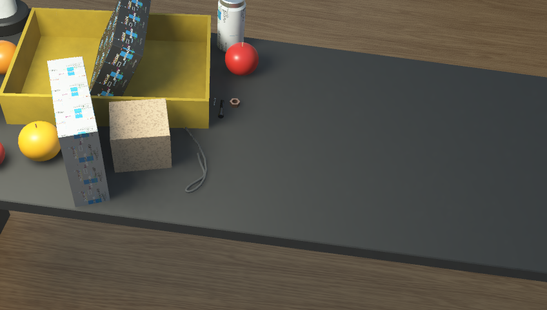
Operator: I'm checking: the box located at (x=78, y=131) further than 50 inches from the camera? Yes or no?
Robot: No.
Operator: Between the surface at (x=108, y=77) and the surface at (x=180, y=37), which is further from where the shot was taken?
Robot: The surface at (x=180, y=37).
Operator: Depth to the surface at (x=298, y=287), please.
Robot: Approx. 79.3 inches.
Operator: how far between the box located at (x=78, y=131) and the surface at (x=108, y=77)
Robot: Approx. 10.0 inches.
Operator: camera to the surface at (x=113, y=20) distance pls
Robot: Approx. 47.9 inches.
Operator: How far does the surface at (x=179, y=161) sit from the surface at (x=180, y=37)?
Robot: Approx. 15.3 inches.
